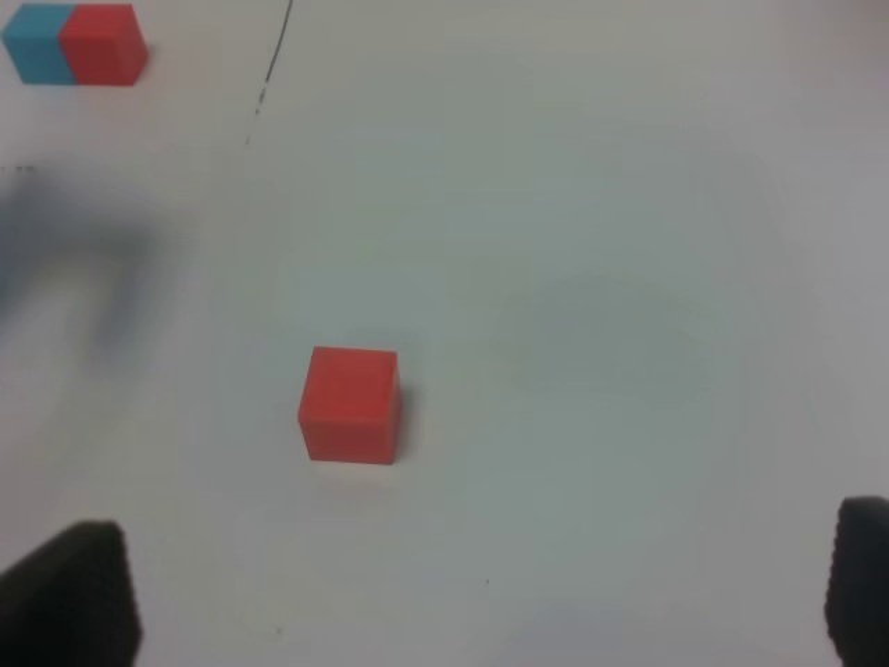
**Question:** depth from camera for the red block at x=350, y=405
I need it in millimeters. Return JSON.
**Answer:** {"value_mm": 335}

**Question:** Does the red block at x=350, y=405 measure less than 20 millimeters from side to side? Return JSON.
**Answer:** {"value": false}

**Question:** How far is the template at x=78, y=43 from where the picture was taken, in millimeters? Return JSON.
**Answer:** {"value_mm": 509}

